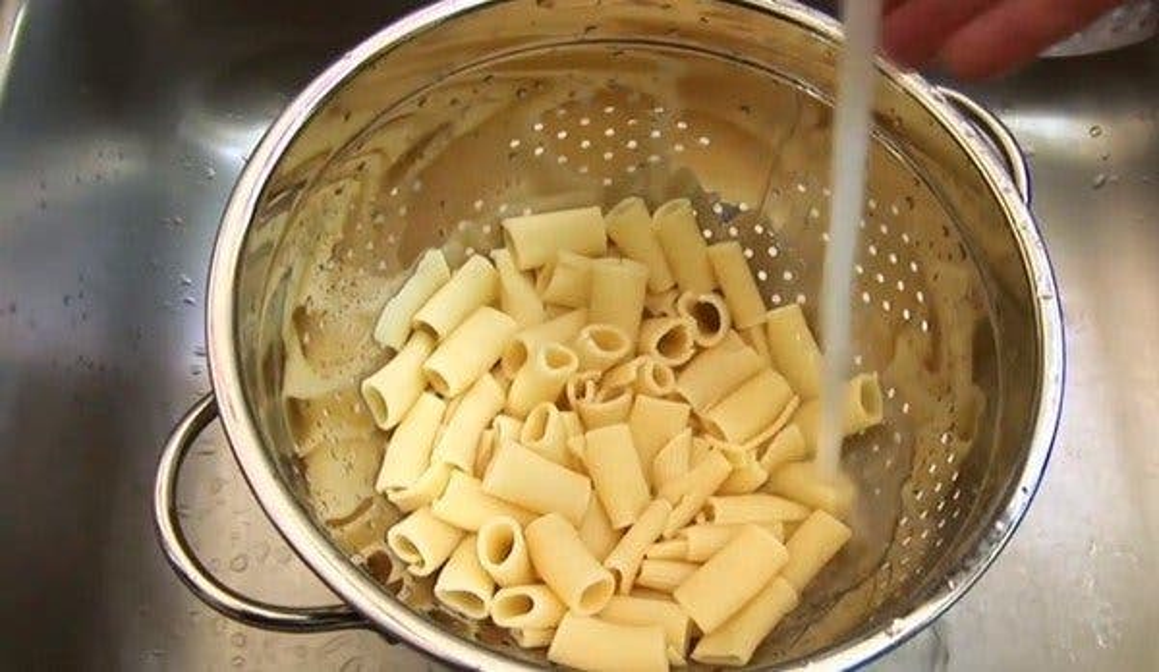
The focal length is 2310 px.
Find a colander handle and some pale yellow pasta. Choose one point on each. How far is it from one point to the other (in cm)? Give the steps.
Colander handle: at (199, 570), depth ≈ 73.7 cm
Pale yellow pasta: at (731, 578), depth ≈ 78.9 cm
Gap across the image ≈ 17.3 cm
Depth gap = 78.9 - 73.7 = 5.2 cm
Straight-line distance = √(gap across the image² + depth gap²) = √(17.3² + 5.2²) = 18.1 cm
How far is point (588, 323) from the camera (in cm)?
86.5
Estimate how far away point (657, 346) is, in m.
0.86
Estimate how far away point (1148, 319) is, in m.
0.95
